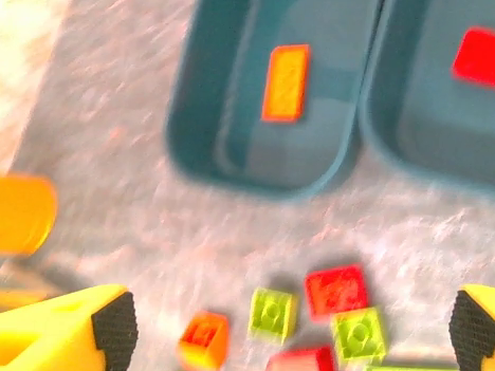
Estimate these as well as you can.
> Should you shift left or right to be lined up with the green brick located at (356, 329)?
Right.
> From the hand camera, give the green brick located at (356, 329)'s vertical offset from the gripper centerline. [cm]
Down: 17.1 centimetres.
> how much further does the gripper need to advance to be level with the green brick located at (356, 329)
[cm]
Roughly 13.9 centimetres.
